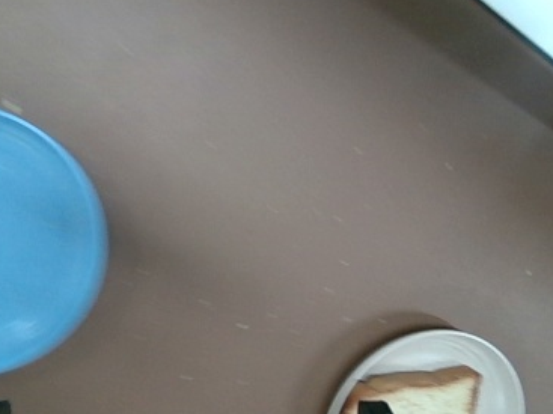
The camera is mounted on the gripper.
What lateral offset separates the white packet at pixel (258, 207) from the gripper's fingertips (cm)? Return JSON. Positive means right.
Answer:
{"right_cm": null}
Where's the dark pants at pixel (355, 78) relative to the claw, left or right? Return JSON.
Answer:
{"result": null}
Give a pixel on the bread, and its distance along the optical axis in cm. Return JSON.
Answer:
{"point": [422, 413], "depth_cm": 54.2}
